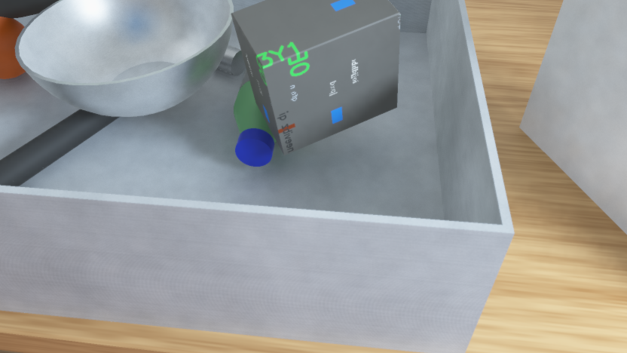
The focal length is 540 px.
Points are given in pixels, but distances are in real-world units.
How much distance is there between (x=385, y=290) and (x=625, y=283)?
0.640 feet

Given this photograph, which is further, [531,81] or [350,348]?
[531,81]

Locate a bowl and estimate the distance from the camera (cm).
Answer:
(127,47), 50.5 cm

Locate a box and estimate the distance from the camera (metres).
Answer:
[320, 60], 0.349 metres

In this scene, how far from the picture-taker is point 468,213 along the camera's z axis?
13.14 inches

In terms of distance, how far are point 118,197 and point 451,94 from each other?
0.267 meters

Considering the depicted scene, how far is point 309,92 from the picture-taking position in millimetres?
367

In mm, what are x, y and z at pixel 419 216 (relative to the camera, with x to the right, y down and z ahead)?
(82, 31, 419)

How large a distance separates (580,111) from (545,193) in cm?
7.0

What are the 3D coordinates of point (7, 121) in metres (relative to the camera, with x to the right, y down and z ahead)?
(-0.287, -0.051, 0.500)

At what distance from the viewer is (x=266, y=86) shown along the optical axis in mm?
350

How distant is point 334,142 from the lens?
481 millimetres

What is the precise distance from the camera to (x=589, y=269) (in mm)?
387

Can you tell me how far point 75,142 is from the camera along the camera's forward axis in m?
0.462

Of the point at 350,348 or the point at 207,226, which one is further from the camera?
the point at 350,348

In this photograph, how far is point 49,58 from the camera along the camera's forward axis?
1.488ft

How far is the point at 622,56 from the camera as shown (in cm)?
37.6

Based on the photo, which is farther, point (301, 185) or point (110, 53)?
point (110, 53)
